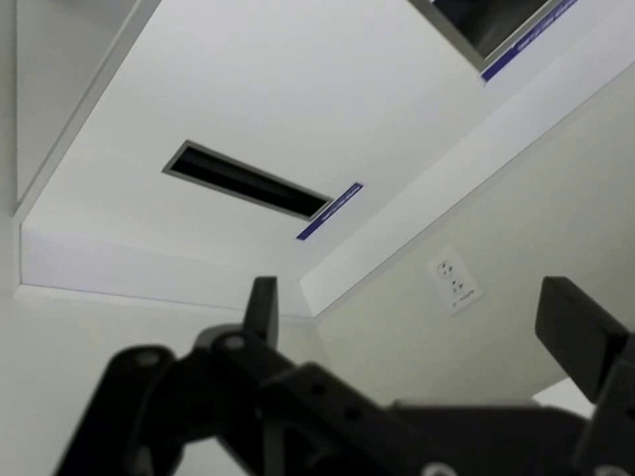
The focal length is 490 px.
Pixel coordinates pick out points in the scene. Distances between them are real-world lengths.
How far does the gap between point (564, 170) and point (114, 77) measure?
2.297ft

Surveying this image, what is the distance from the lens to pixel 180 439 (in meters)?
0.108

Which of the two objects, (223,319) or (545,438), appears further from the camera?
(223,319)

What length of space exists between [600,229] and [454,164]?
276 millimetres

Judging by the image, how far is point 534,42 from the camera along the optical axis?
2.572ft

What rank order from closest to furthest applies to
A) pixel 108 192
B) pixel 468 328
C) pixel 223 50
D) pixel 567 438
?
pixel 567 438 → pixel 223 50 → pixel 108 192 → pixel 468 328

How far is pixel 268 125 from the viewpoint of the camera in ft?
2.425

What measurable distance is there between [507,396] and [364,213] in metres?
0.434

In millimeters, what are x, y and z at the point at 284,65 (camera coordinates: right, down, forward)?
(-46, -236, 662)

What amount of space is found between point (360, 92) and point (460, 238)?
1.117 ft

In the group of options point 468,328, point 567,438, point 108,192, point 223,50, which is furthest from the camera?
point 468,328

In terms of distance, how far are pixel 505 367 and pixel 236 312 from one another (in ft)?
1.631

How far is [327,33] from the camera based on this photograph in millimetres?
644

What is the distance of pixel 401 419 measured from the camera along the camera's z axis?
84 mm

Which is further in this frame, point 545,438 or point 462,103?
point 462,103

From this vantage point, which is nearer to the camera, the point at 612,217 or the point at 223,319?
the point at 612,217

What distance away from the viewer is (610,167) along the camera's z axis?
76.8 centimetres

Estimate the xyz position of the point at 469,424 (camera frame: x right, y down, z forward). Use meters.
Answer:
(0.028, 0.035, 0.091)

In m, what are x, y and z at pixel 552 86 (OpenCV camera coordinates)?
(0.403, -0.260, 0.836)

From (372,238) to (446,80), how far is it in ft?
1.180

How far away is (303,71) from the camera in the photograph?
0.681 metres

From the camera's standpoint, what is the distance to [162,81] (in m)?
0.621

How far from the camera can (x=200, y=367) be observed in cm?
11.3
